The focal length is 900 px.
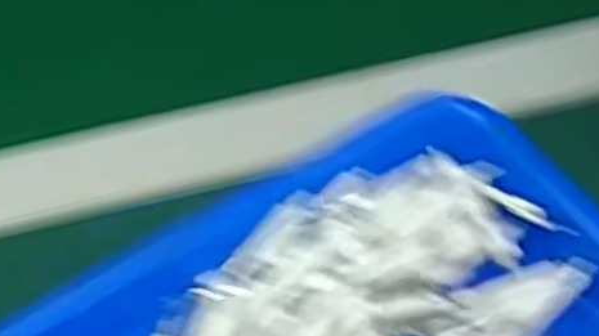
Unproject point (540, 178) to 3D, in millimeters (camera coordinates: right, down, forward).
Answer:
(98, 4, 372)

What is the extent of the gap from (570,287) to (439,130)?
85mm

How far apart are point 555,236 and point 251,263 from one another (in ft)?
0.40

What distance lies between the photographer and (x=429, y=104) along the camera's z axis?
38.7cm

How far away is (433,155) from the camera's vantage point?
0.38 metres

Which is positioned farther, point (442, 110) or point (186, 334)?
point (442, 110)

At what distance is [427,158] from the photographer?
380 millimetres

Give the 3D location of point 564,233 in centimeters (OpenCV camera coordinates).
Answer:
(10.6, 2.6, 36.1)

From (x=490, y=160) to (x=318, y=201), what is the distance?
76 mm

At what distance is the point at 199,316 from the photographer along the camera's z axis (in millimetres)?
338

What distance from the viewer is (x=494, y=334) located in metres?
0.34

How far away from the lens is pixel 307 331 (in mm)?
334

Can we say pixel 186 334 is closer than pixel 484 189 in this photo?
Yes

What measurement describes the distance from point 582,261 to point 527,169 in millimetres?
45

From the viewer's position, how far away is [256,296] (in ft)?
1.11

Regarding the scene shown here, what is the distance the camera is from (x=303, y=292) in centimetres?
33.3

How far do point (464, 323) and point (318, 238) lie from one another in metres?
0.07

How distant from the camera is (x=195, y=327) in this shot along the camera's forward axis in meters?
0.34

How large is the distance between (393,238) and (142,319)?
4.04 inches

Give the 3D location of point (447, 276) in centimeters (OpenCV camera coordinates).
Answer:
(5.7, 4.2, 34.6)

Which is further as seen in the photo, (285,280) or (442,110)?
(442,110)
